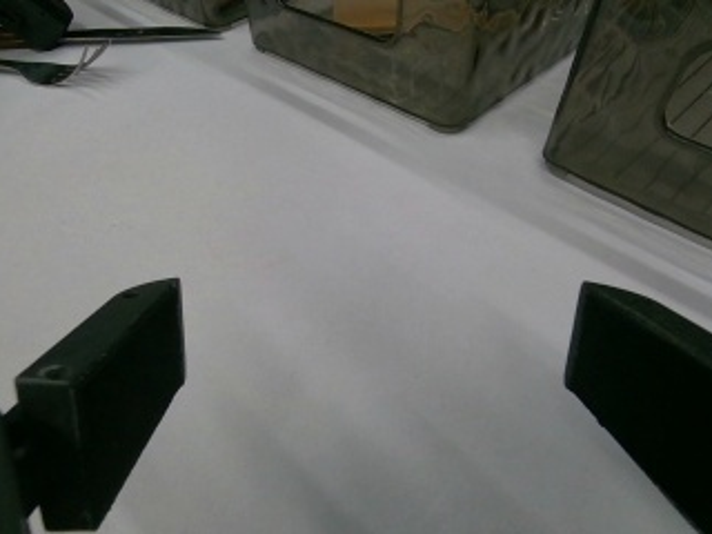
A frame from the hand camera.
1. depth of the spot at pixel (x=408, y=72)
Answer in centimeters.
21.5 cm
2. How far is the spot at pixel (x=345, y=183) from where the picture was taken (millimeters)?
200 mm
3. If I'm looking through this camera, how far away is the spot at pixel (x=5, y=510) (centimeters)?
4.4 cm
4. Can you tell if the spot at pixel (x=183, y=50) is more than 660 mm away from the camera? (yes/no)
No
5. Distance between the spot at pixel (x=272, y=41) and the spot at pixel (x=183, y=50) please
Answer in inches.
2.4 in
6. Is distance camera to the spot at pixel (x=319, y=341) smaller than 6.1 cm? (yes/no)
No
